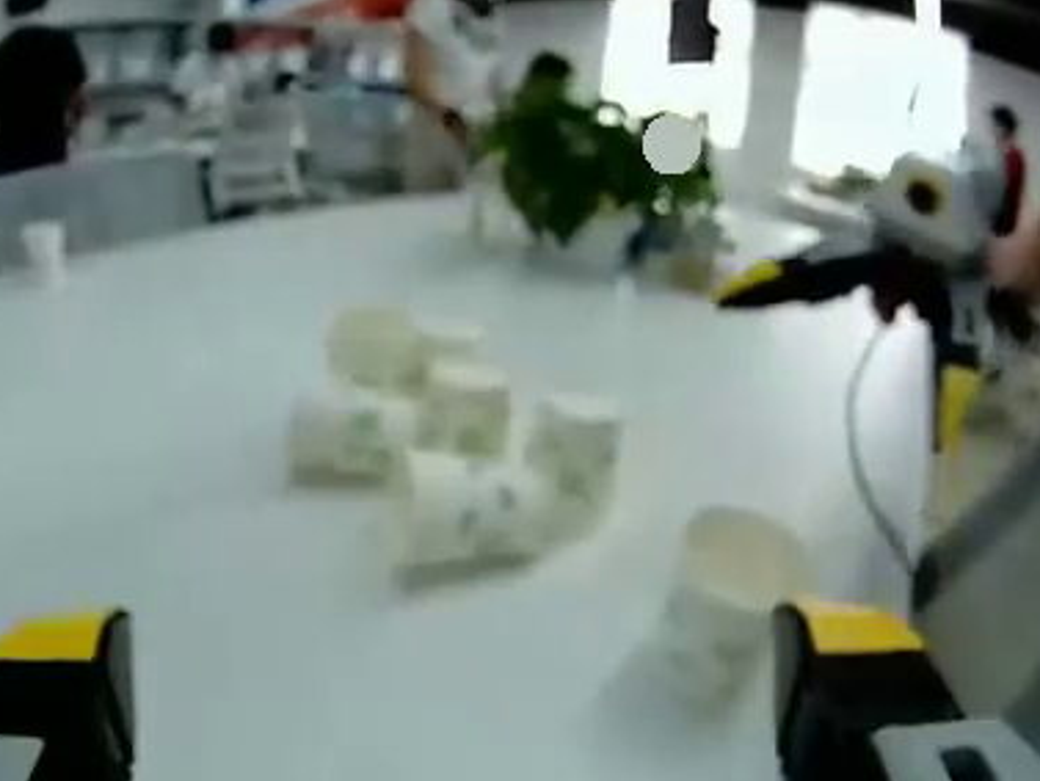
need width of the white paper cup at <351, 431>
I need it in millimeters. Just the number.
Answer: 82
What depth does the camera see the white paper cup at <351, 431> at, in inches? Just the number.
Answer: 15.3
